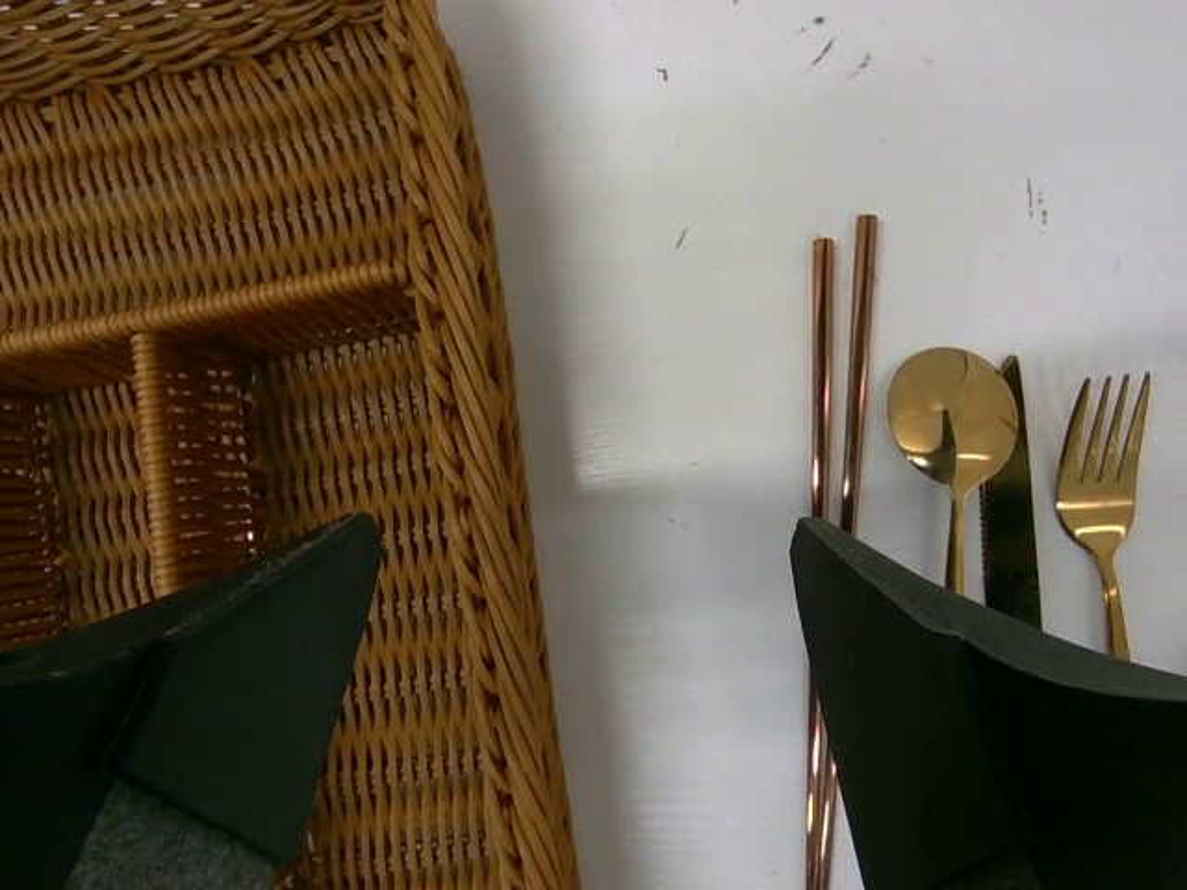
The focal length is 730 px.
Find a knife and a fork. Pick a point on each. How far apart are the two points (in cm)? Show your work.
Knife: at (1008, 499), depth ≈ 23.5 cm
Fork: at (1098, 473), depth ≈ 23.0 cm
Offset across the image ≈ 2.8 cm
Depth offset = 23.5 - 23.0 = 0.5 cm
Straight-line distance = sqrt(offset across the image^2 + depth offset^2) = sqrt(2.8^2 + 0.5^2) = 2.8 cm
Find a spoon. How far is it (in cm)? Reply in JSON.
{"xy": [950, 403], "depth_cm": 23.5}
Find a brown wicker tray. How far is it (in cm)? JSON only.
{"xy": [253, 325], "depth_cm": 22.3}
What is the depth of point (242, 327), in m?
0.223
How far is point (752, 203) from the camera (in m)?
0.250
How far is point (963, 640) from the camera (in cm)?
8.3
